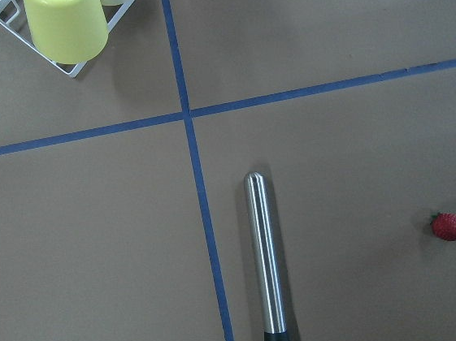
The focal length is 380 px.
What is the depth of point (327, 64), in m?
0.450
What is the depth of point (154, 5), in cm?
46.6
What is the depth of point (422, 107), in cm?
44.0
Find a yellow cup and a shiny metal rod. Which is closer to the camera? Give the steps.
Yellow cup: at (67, 19), depth ≈ 32.3 cm
Shiny metal rod: at (265, 255), depth ≈ 41.5 cm
Comparison: 32.3 < 41.5
Closer to the camera: yellow cup
